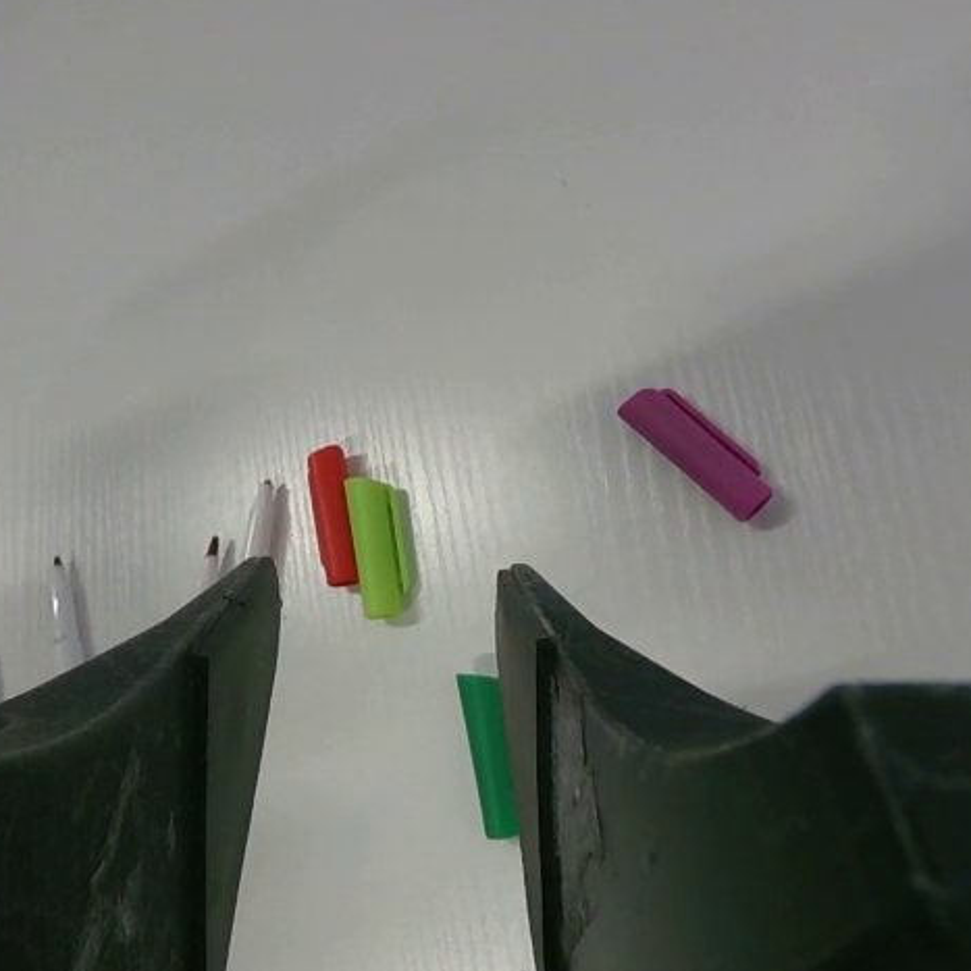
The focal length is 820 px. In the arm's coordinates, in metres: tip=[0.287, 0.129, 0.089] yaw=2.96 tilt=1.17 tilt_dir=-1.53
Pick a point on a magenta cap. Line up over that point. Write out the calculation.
Magenta cap: at (668, 423)
Where the gripper would land: (548, 605)
Offset right in the image: about 0.036 m
Offset up in the image: about 0.043 m
Image right, in the arm's axes = (cos(yaw), sin(yaw)) = (cos(2.96), sin(2.96)) = (-0.984, 0.181)
Image up, in the arm's axes = (-sin(yaw), cos(yaw)) = (-0.181, -0.984)
Move = offset right * image right + offset up * image up = 0.036 * (-0.984, 0.181) + 0.043 * (-0.181, -0.984) = (-0.043, -0.036) m
Target = tip + move = (0.287, 0.129) + (-0.043, -0.036) = (0.244, 0.093) m
Distance to move = sqrt((-0.043)^2 + (-0.036)^2) = 0.056 m
Lined up already (within 0.02 m)? 0.056 >= 0.02, so no
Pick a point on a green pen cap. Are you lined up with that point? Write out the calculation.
Green pen cap: at (479, 693)
Where the gripper would land: (548, 605)
Offset right in the image: about -0.017 m
Offset up in the image: about -0.023 m
Image right, in the arm's axes = (cos(yaw), sin(yaw)) = (cos(2.96), sin(2.96)) = (-0.984, 0.181)
Image up, in the arm's axes = (-sin(yaw), cos(yaw)) = (-0.181, -0.984)
Move = offset right * image right + offset up * image up = -0.017 * (-0.984, 0.181) + (-0.023) * (-0.181, -0.984) = (0.021, 0.020) m
Target = tip + move = (0.287, 0.129) + (0.021, 0.020) = (0.308, 0.149) m
Distance to move = sqrt(0.021^2 + 0.020^2) = 0.029 m
Lined up (within 0.02 m)? 0.029 >= 0.02, so no
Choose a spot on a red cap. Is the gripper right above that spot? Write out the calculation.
Red cap: at (327, 464)
Where the gripper would land: (548, 605)
Offset right in the image: about -0.065 m
Offset up in the image: about 0.044 m
Image right, in the arm's axes = (cos(yaw), sin(yaw)) = (cos(2.96), sin(2.96)) = (-0.984, 0.181)
Image up, in the arm's axes = (-sin(yaw), cos(yaw)) = (-0.181, -0.984)
Move = offset right * image right + offset up * image up = -0.065 * (-0.984, 0.181) + 0.044 * (-0.181, -0.984) = (0.056, -0.055) m
Target = tip + move = (0.287, 0.129) + (0.056, -0.055) = (0.343, 0.074) m
Distance to move = sqrt(0.056^2 + (-0.055)^2) = 0.078 m
Lined up (within 0.02 m)? 0.078 >= 0.02, so no
